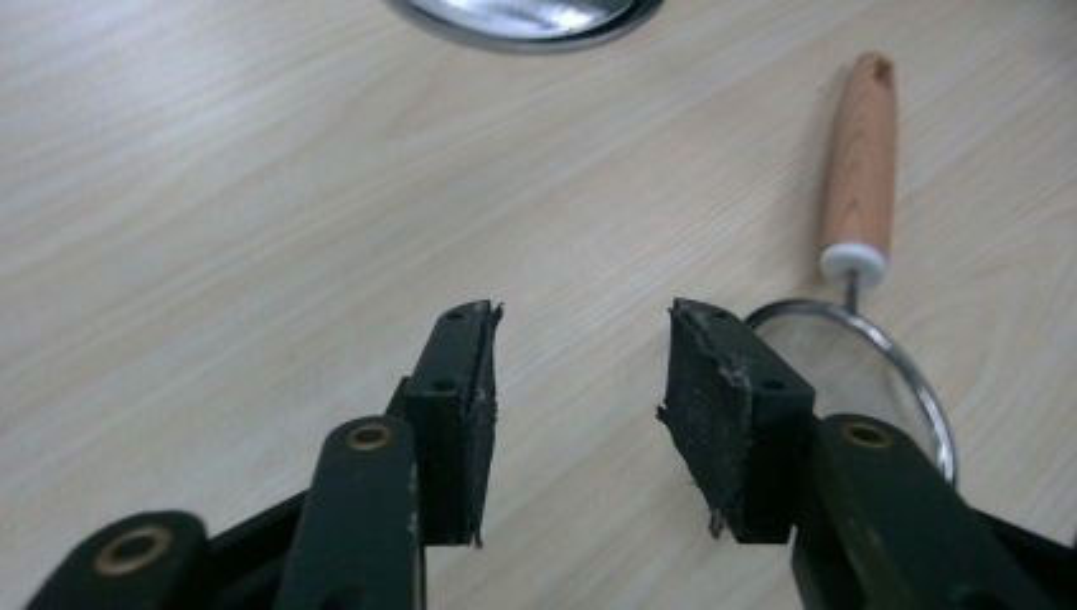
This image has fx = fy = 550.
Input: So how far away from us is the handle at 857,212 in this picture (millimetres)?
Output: approx. 190mm
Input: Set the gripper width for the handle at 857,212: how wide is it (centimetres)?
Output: approx. 2.1cm
